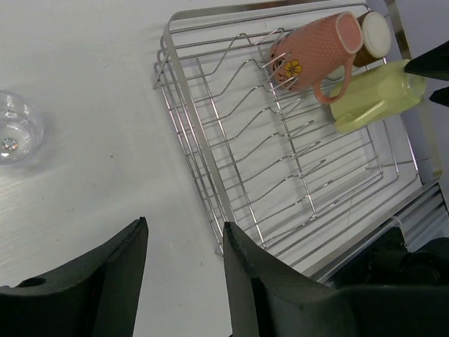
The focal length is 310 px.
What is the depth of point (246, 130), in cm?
45.8
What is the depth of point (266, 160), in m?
0.470
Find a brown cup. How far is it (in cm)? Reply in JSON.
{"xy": [376, 31], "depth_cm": 43.5}
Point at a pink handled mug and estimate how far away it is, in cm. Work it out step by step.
Pixel: (327, 43)
Endpoints: (300, 90), (329, 16)
Size in pixels = sqrt((329 - 300)**2 + (90 - 16)**2) = 79 px
Physical size ~ 10.0 cm
Distance = focal length * physical size / size in pixels = 310 * 10.0 / 79 = 39.2 cm
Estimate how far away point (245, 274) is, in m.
0.086
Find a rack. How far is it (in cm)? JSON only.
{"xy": [303, 184], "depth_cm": 50.2}
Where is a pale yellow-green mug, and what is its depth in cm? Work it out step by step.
Pixel: (381, 92)
Endpoints: (368, 71), (386, 117)
Size in pixels = sqrt((386 - 368)**2 + (117 - 71)**2) = 49 px
Physical size ~ 7.4 cm
Distance = focal length * physical size / size in pixels = 310 * 7.4 / 49 = 46.8 cm
